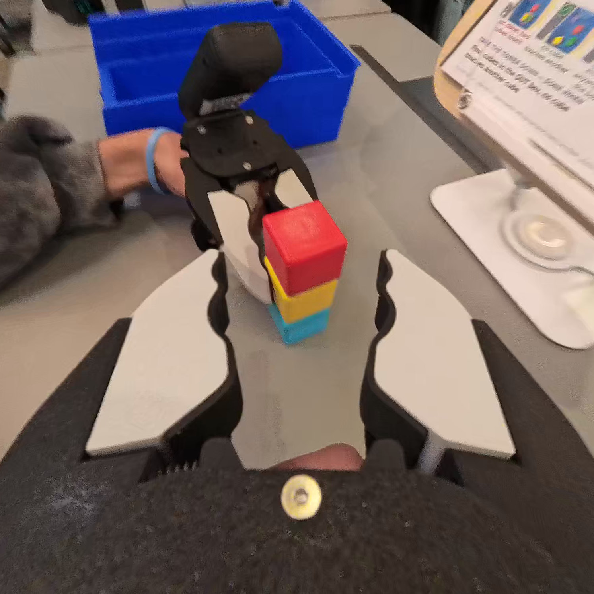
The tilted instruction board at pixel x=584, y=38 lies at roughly 0.21 meters from the camera.
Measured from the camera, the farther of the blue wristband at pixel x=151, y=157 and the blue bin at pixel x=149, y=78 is the blue bin.
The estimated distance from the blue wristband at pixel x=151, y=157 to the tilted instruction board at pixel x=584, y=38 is 0.36 meters.
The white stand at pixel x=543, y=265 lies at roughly 0.33 meters from the camera.
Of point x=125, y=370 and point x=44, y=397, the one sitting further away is point x=44, y=397.
